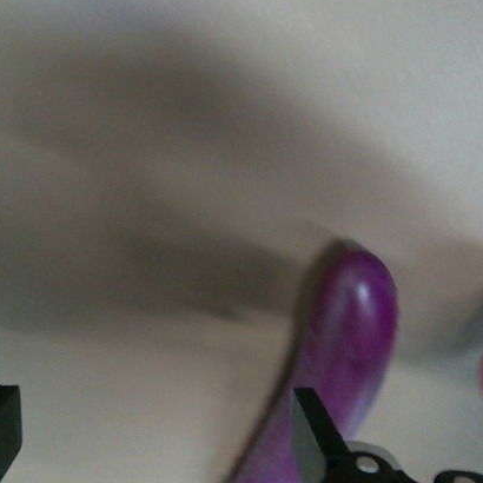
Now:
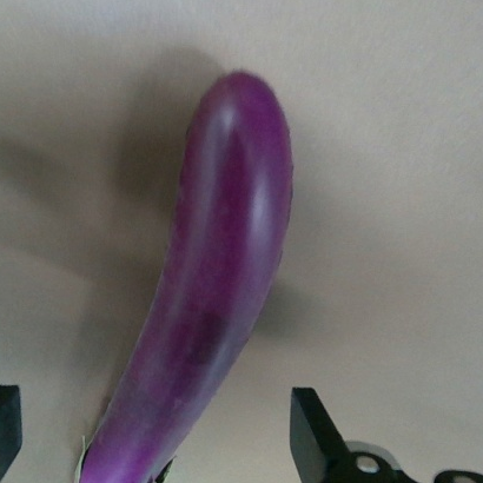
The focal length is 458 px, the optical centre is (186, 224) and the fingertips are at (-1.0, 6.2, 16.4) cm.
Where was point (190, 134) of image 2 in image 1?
[322, 283]
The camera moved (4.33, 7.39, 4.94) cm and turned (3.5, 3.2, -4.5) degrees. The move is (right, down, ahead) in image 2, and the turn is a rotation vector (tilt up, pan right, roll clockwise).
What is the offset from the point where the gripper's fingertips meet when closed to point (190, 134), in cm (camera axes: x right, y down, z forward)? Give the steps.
Match in image 1: (322, 283)
Lens distortion: small
With the camera's turn undone = (322, 283) rotated by (-3.5, -3.2, 4.5) degrees = (290, 320)
Disparity in y = 320 − 134 = 186 px
Pixels from centre = 320 − 224 = 96 px
Depth = (focal length × move down − pixels from centre × move ahead) ÷ disparity = (458 × 7.39 − 96 × 4.94) ÷ 186 = (3384.62 − 474.24) ÷ 186 = 2910.38 ÷ 186 = 15.6 cm
Right of the camera = (x − centre x) × depth ÷ focal length = (190 − 186) × 15.6 ÷ 458 = 0.1 cm
Down from the camera = (y − centre y) × depth ÷ focal length = (134 − 224) × 15.6 ÷ 458 = -3.1 cm
Offset = (right, down, depth) − fingertips = (0.1, -3.1, 15.6) − (-1.0, 6.2, 16.4) = (1.1, -9.3, -0.8) cm
Would the fingertips close on that exact spot? no
